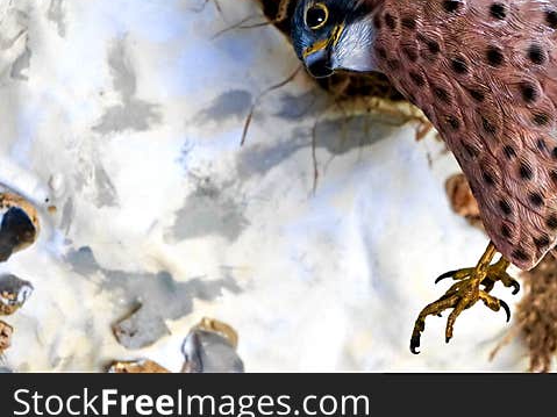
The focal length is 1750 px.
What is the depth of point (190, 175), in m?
0.726
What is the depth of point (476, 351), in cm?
78.2
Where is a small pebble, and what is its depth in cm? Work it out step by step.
Pixel: (211, 350)
Edges: (183, 343), (244, 364)
Size in pixels = √((244 - 183)² + (364 - 343)²) = 65 px
Physical size ≈ 2.7 cm
Distance = focal length · physical size / size in pixels = 1750 · 2.7 / 65 = 72.7 cm
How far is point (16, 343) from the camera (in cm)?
68.8
